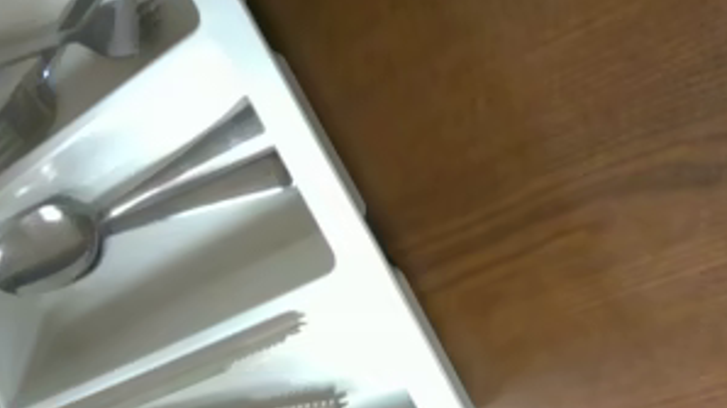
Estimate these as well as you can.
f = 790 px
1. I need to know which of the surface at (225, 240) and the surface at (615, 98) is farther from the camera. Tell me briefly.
The surface at (225, 240) is further.
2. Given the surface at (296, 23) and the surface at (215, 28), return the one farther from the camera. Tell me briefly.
The surface at (296, 23) is further.
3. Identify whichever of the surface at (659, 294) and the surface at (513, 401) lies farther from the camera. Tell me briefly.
The surface at (513, 401) is further.
